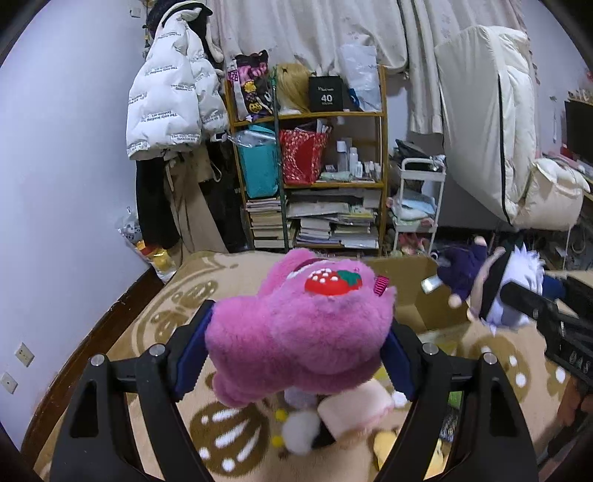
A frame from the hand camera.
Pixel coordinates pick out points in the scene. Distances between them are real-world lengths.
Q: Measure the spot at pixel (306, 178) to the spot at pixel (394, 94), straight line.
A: As the crow flies, the spot at pixel (306, 178) to the spot at pixel (394, 94) is 69.7 centimetres.
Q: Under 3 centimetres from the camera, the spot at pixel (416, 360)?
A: Nope.
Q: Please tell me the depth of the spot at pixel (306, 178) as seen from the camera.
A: As far as I can tell, the spot at pixel (306, 178) is 102.3 centimetres from the camera.
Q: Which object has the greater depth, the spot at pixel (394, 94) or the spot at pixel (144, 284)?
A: Of the spot at pixel (394, 94) and the spot at pixel (144, 284), the one farther from the camera is the spot at pixel (144, 284).
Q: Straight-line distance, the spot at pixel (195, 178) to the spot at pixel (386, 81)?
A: The real-world distance between the spot at pixel (195, 178) and the spot at pixel (386, 81) is approximately 111.9 centimetres.
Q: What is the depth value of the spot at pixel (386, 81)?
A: The spot at pixel (386, 81) is at a depth of 92.6 centimetres.
